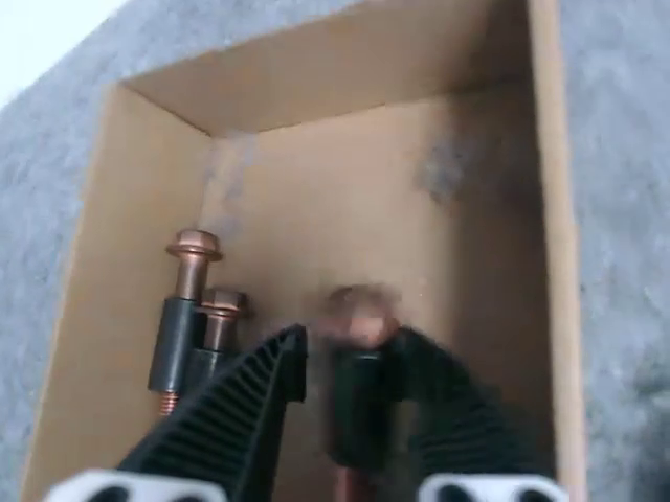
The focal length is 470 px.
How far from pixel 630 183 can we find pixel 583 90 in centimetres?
3.8

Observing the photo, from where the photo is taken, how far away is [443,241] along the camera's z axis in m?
0.168

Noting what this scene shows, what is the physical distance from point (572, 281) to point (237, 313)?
13.2cm

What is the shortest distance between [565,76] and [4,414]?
32.4 cm

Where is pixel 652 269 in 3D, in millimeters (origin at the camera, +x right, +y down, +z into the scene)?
(88, 5, 137)

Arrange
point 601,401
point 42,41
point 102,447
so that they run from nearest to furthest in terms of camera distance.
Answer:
point 601,401
point 102,447
point 42,41

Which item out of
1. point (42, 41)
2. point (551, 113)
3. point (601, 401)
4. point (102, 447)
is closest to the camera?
point (551, 113)

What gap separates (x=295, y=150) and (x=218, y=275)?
6.7 centimetres

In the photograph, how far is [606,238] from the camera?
145 mm

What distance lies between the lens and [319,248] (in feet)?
0.631

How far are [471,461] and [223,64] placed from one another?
16.1 cm

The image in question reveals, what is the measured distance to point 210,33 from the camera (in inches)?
10.92

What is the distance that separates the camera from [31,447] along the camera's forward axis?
0.151 metres

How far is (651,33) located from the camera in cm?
15.6

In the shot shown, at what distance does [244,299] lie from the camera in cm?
19.3

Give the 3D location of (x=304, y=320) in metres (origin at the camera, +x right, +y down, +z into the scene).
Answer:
(-0.017, 0.027, 0.185)

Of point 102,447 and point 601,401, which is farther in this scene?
point 102,447

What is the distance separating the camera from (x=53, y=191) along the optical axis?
31.1 centimetres

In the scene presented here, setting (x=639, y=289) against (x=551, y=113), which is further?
(x=639, y=289)

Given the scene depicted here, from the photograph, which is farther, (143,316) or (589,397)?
(143,316)

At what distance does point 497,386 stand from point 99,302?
0.142 m

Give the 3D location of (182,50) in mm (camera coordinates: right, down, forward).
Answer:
(-100, -121, 286)

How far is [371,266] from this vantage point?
17.9cm
